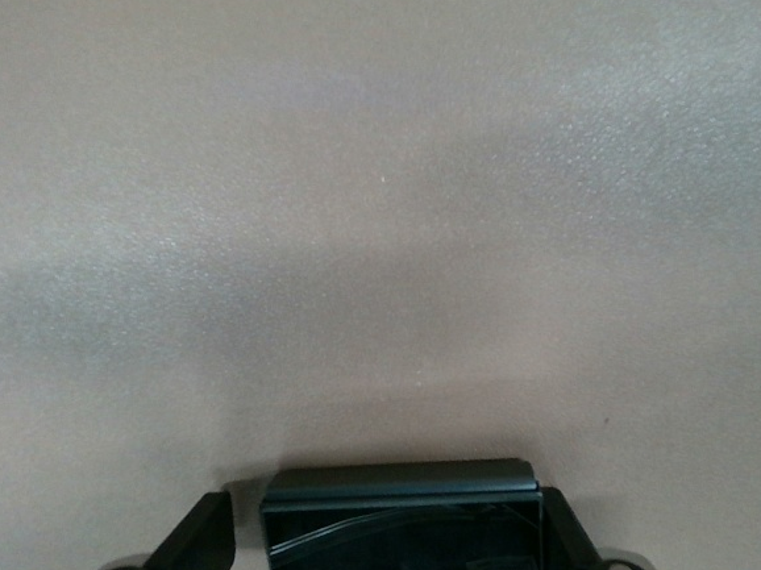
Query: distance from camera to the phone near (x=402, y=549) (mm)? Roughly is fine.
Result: roughly 125 millimeters
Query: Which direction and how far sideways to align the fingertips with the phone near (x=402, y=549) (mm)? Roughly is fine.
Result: right by 7 millimeters
